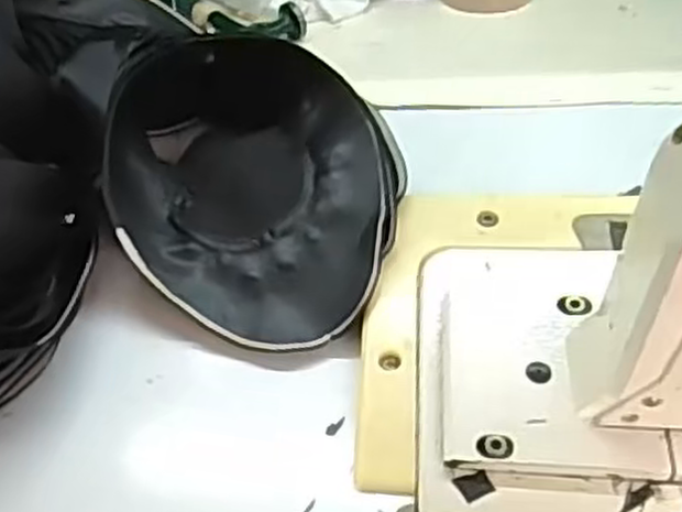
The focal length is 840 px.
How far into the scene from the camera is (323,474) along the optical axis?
16.44 inches

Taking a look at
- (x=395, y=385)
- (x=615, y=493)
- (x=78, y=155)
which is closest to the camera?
(x=615, y=493)

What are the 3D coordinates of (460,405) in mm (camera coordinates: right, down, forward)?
(58, 74, 422)

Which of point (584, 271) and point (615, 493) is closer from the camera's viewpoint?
point (615, 493)

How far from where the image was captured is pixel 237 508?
0.407 meters

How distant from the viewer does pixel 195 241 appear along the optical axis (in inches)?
20.32

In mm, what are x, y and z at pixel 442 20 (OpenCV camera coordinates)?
(108, -253, 923)

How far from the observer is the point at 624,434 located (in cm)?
40.7

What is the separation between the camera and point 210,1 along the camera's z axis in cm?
93.5

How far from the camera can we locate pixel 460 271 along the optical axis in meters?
0.486

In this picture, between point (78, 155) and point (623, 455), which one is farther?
point (78, 155)

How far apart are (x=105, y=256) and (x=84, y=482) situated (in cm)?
16.2

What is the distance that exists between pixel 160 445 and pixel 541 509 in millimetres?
192

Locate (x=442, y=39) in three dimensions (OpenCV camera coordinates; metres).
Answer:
(0.107, -0.231, 0.913)

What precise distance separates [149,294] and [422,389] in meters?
0.179

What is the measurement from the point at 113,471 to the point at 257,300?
0.129m

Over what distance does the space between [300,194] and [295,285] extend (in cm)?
6.3

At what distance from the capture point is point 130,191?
1.741 feet

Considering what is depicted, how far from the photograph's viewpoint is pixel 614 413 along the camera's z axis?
1.323ft

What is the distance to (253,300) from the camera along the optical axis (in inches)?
19.38

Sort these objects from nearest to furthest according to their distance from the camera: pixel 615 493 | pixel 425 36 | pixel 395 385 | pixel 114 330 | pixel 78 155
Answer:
pixel 615 493 < pixel 395 385 < pixel 114 330 < pixel 78 155 < pixel 425 36

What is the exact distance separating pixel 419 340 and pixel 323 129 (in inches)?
6.73

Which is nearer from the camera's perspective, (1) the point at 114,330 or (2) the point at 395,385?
(2) the point at 395,385
